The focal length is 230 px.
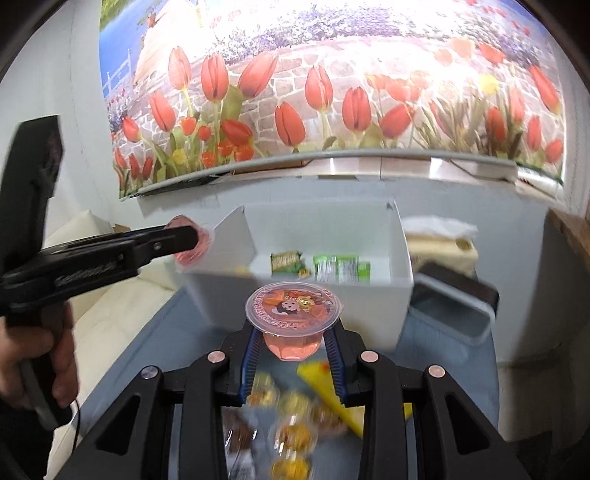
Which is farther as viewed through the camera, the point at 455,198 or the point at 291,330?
the point at 455,198

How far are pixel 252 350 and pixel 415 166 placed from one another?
0.562 metres

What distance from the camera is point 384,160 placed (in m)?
0.538

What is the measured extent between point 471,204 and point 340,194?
0.307 m

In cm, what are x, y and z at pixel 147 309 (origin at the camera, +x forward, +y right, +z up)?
(78.0, -59.1, -22.5)

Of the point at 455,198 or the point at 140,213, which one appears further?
the point at 140,213

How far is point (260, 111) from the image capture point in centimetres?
42.0

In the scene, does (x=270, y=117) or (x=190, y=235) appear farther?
(x=270, y=117)

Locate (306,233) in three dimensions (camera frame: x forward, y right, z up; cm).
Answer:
(42.5, 2.9, 4.0)

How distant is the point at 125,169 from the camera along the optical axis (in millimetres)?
631

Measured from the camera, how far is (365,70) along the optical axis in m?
0.308

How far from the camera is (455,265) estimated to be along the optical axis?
0.273 metres

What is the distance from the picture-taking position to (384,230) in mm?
373

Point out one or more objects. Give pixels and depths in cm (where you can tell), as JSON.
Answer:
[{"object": "black-framed tray", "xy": [453, 306], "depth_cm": 26.2}, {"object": "yellow packet", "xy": [325, 388], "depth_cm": 19.9}, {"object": "blue table", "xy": [155, 355], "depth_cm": 29.7}, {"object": "white box", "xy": [401, 240]}, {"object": "tissue box", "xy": [438, 240], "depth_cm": 28.2}]

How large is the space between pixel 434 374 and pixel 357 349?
0.034m

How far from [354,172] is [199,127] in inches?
15.72

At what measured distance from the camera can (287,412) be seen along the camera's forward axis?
0.627ft

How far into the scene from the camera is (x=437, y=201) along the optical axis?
0.405m
